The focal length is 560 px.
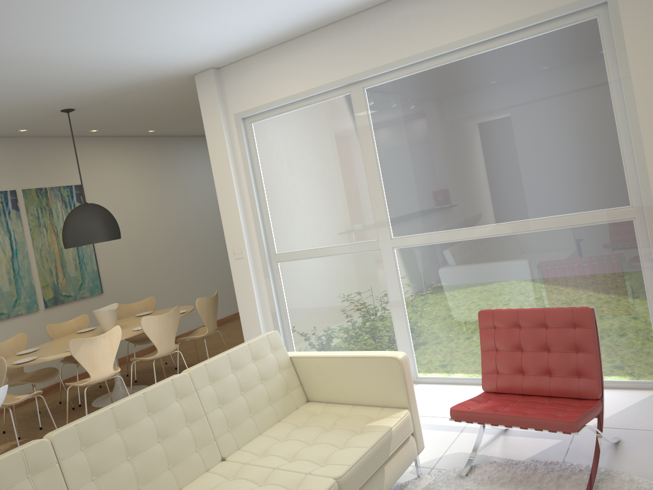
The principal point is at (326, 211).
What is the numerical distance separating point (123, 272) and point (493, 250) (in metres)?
5.55

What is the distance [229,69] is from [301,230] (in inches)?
68.5

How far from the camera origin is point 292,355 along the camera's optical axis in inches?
144

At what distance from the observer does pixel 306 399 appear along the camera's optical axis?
3605mm

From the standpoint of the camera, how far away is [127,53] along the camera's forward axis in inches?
184

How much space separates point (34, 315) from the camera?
689 centimetres

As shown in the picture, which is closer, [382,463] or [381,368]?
[382,463]

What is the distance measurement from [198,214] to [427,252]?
552cm

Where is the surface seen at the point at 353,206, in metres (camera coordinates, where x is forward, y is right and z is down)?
(5.04, 0.24, -0.05)

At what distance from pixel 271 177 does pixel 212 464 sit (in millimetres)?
3078

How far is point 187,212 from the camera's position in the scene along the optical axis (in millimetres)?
9165

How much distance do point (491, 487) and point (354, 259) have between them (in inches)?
94.6

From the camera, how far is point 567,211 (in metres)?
4.07

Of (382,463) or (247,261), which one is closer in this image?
(382,463)

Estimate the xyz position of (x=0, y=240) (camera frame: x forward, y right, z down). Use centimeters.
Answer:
(667, -386, 35)

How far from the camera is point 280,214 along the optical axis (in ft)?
18.1

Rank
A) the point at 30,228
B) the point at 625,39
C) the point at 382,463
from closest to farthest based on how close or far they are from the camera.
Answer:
the point at 382,463
the point at 625,39
the point at 30,228

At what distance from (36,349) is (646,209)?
575 centimetres

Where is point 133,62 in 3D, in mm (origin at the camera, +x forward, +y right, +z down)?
(4956, -1694, -1306)

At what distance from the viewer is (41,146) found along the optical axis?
23.9ft

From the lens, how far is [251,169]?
5584 millimetres

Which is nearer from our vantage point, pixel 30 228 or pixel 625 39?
pixel 625 39

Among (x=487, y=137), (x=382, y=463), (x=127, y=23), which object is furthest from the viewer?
(x=487, y=137)
